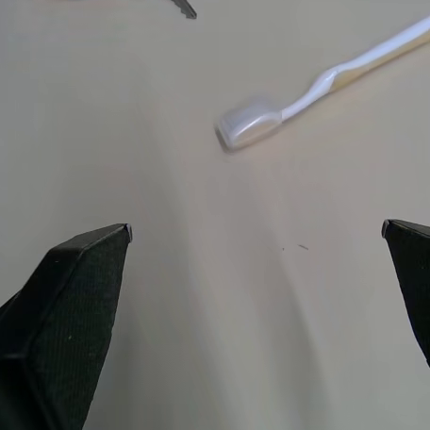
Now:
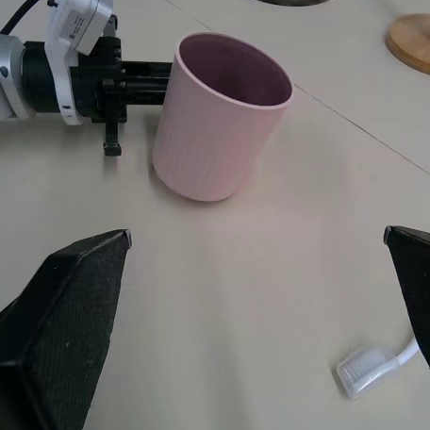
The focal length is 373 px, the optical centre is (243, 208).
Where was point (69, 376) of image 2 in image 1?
on the gripper
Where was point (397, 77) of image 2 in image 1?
out of view
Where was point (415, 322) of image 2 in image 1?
on the gripper
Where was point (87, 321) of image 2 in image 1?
on the gripper
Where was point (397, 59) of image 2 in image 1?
out of view
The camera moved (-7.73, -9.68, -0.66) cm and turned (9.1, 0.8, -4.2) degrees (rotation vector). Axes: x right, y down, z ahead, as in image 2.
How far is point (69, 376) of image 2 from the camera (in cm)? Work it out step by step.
Match in image 1: it moves with the camera, so can't triangulate
Estimated depth ≈ 6.6 cm
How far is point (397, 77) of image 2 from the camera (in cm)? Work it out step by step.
Match in image 1: out of view, so can't triangulate
Estimated depth ≈ 45.2 cm
